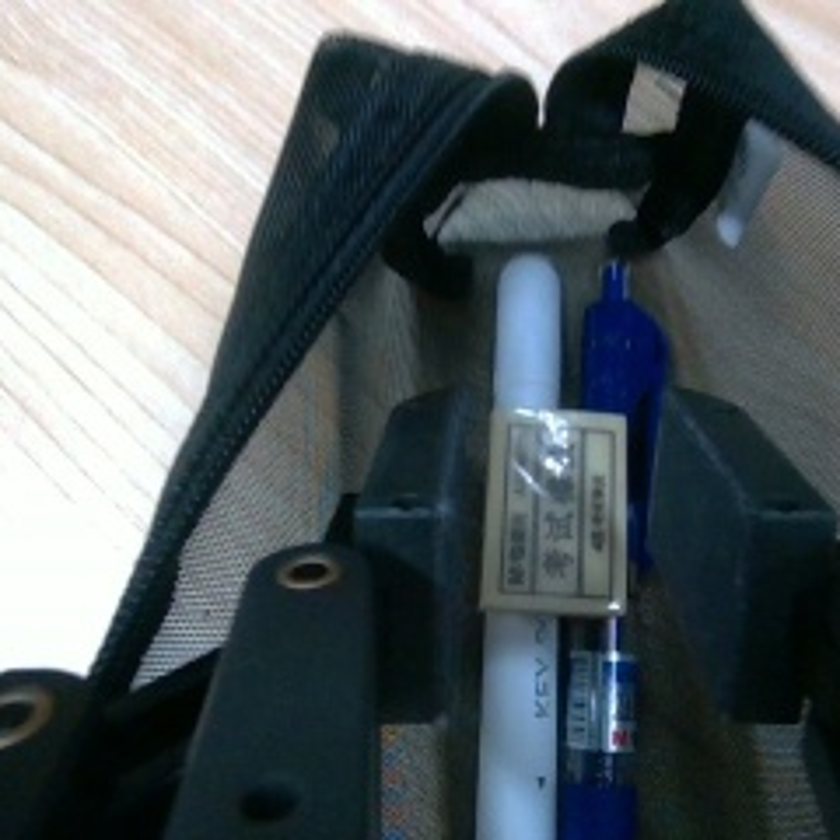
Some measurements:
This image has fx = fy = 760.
Within the camera frame, is the small labelled eraser situated up or down from the white pen at (526,369)?
Answer: down
Is the width of the small labelled eraser over 0.04 m?
Answer: no
Given the location of the blue pen at (621,376), what camera-frame translation (left/right, up/down, forward/back) would bring the small labelled eraser at (554,512) to it?
Answer: right by 0.014 m / up by 0.019 m / forward by 0.029 m
